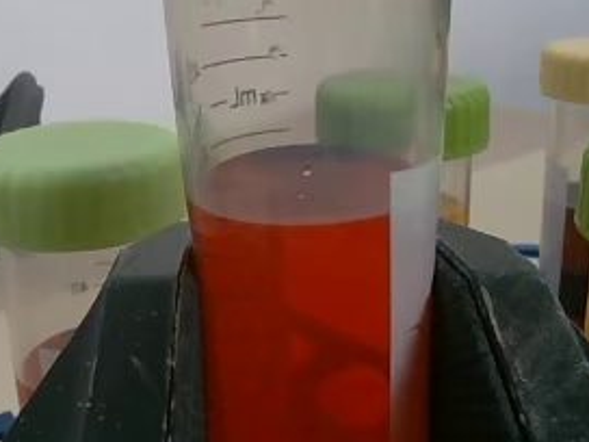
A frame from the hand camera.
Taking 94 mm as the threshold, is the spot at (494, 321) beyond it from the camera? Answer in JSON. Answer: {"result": false}
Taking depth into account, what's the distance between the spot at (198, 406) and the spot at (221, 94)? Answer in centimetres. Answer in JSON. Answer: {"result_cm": 2.7}
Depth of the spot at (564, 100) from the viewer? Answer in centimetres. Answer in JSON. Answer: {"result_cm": 21.7}
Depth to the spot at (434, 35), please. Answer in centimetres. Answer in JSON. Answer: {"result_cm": 7.5}
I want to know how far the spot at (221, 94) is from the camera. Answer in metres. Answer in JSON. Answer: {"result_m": 0.074}
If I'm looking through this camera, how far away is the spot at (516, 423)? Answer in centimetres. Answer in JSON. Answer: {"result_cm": 6.4}
